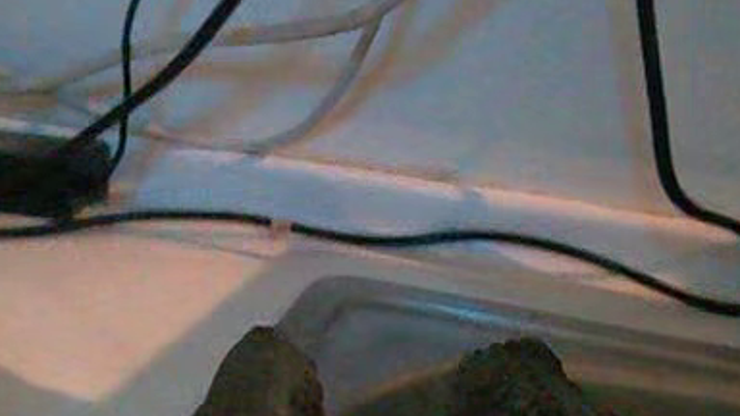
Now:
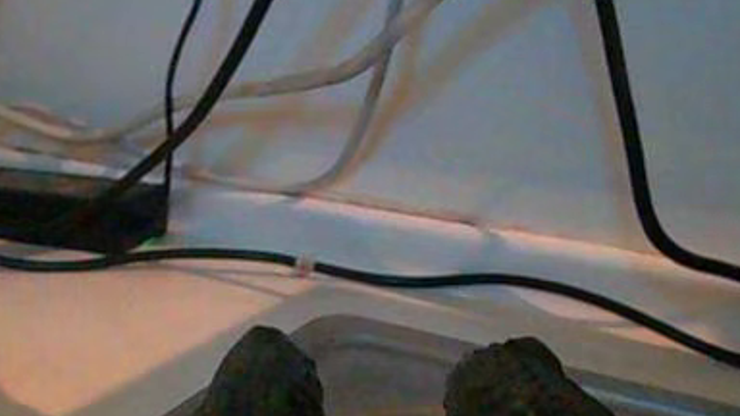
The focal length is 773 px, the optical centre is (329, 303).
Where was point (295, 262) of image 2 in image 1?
[270, 224]
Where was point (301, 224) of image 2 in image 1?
[268, 183]
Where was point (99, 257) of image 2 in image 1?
[44, 222]
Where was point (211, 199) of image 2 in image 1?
[161, 157]
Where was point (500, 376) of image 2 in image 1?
on the gripper
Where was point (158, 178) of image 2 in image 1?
[114, 136]
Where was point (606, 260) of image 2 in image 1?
[584, 215]
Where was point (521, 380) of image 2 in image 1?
on the gripper
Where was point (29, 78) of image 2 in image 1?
out of view
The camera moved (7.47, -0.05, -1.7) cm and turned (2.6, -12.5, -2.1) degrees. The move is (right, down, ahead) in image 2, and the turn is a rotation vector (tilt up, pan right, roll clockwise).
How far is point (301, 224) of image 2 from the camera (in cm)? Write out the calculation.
Match in image 1: (268, 183)
Lens distortion: small
With the camera's turn undone = (268, 183) rotated by (-2.6, 12.5, 2.1) degrees = (441, 219)
Shift in x = 441 - 301 = 140 px
Pixels from centre = 441 - 329 = 112 px
Depth = (focal length * move right - pixels from centre * move ahead) / shift = (773 * 7.47 - 112 * (-1.7)) / 140 = (5774.31 - (-190.4)) / 140 = 5964.71 / 140 = 42.6 cm
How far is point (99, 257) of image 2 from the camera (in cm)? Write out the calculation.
Match in image 1: (44, 222)
Lens distortion: small
With the camera's turn undone = (44, 222) rotated by (-2.6, 12.5, 2.1) degrees = (227, 254)
Shift in x = 227 - 99 = 128 px
Pixels from centre = 227 - 329 = -102 px
Depth = (focal length * move right - pixels from centre * move ahead) / shift = (773 * 7.47 - (-102) * (-1.7)) / 128 = (5774.31 - 173.4) / 128 = 5600.91 / 128 = 43.8 cm
